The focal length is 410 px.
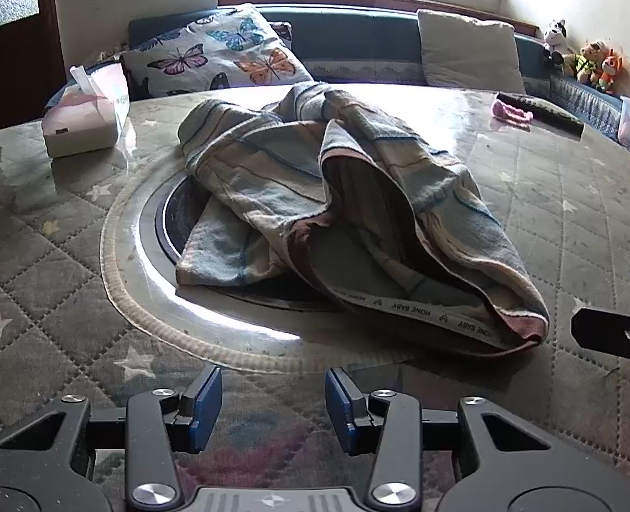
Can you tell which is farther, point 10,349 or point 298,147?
point 298,147

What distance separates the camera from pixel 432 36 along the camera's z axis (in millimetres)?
1768

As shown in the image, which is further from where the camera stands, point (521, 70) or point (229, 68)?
point (521, 70)

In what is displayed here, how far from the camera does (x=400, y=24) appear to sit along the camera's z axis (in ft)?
5.77

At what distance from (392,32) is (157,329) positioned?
199.2 cm

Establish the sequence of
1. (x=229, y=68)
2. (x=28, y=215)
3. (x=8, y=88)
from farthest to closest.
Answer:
(x=8, y=88) → (x=229, y=68) → (x=28, y=215)

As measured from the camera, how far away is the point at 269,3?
190.9 cm

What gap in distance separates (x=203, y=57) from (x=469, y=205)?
1.39 m

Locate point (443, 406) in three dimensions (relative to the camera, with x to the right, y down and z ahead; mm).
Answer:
(62, 70, 180)

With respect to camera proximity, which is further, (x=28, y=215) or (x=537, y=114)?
(x=537, y=114)

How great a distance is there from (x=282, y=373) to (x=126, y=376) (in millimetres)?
77

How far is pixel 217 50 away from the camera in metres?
1.39

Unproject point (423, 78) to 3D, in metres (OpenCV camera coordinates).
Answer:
(0.571, -0.907, 1.917)

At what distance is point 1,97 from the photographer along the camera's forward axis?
1623 mm

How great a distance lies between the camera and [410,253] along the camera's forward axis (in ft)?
0.75

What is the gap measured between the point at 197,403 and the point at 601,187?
49.9 cm

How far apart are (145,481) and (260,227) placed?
19.9 centimetres

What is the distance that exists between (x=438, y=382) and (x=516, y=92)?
2.17m

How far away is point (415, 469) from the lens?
0.07m

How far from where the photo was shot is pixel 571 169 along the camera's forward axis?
0.43 meters

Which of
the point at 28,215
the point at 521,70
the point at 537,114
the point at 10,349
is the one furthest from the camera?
the point at 521,70

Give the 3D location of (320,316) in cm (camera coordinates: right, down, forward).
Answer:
(0.3, 3.3, 22.3)

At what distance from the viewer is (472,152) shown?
1.399 feet
